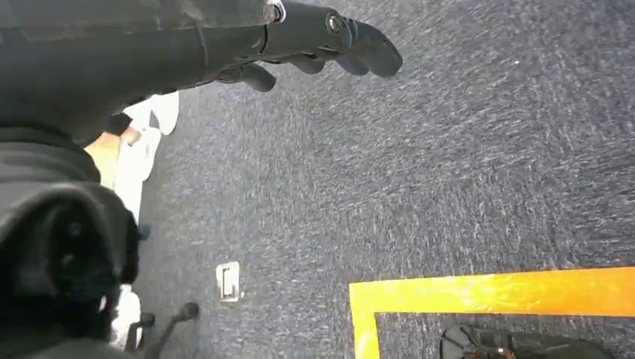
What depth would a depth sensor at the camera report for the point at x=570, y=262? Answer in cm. 41cm
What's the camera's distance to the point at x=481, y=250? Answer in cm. 48cm
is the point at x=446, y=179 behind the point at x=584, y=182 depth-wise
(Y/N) Y
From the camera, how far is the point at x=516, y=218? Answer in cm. 46cm
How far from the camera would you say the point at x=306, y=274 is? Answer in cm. 71cm
